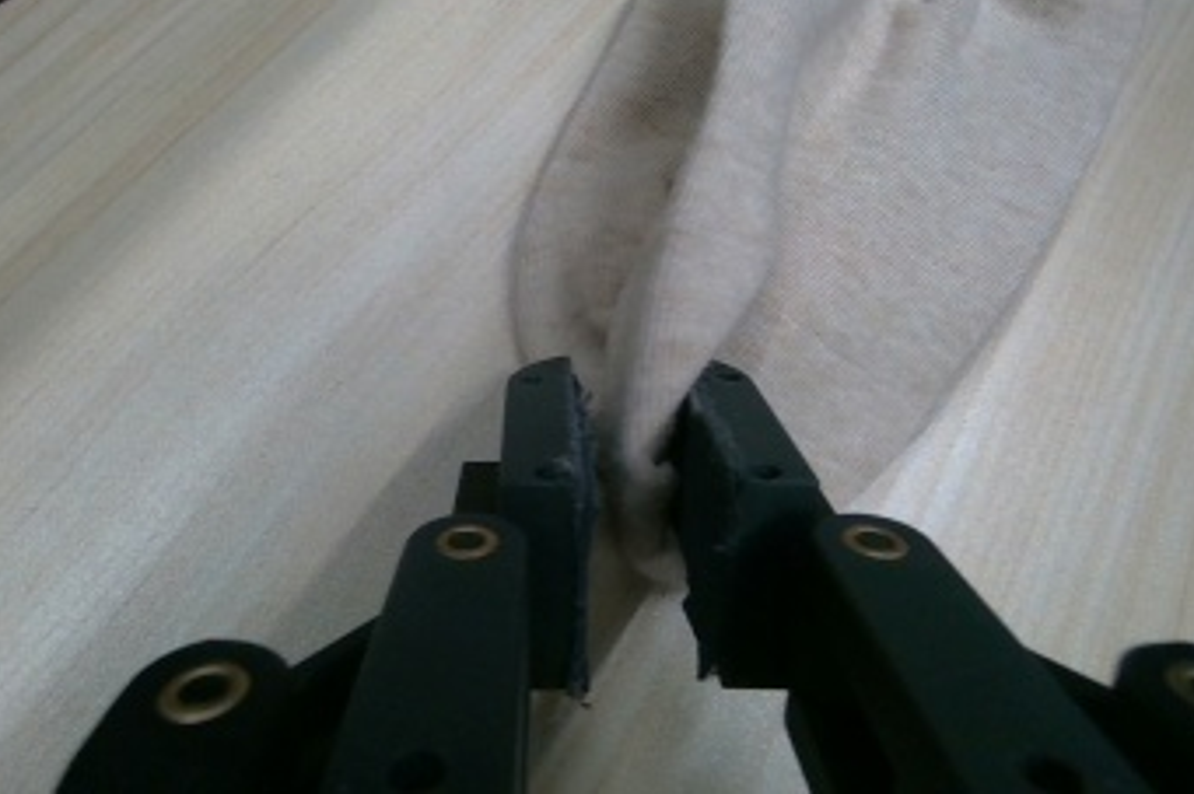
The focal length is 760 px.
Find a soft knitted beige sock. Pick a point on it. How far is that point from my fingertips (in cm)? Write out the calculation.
Where the fingertips would meet: at (621, 425), depth ≈ 11.4 cm
Soft knitted beige sock: at (828, 145), depth ≈ 13.5 cm
Forward = object depth - fingertip depth = 13.5 - 11.4 = 2.1 cm
Right of the fingertips ≈ 3.9 cm
Down from the fingertips ≈ -4.8 cm
Distance = √(forward² + right² + down²) = √(2.1² + 3.9² + (-4.8)²) = 6.5 cm
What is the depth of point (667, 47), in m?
0.139
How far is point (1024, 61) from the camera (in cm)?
15.7
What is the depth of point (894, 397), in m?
0.127
